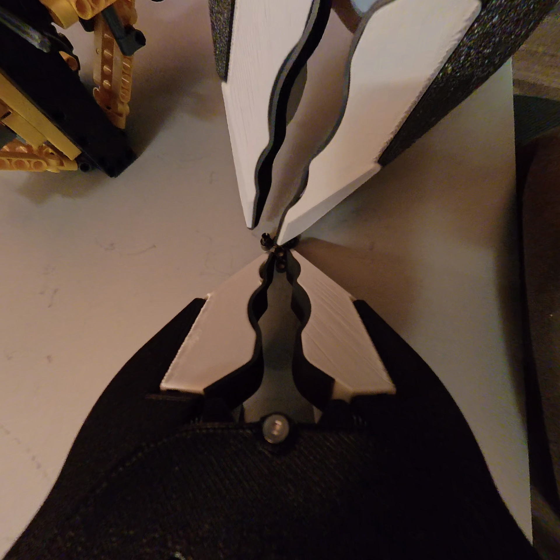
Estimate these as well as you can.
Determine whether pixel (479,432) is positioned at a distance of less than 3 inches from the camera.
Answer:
No.
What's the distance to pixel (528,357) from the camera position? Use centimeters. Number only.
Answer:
14.5
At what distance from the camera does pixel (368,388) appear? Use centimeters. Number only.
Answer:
6.4
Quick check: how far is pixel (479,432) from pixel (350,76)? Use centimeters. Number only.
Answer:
18.8
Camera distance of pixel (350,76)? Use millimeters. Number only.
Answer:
74
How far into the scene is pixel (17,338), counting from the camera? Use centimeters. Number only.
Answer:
13.7
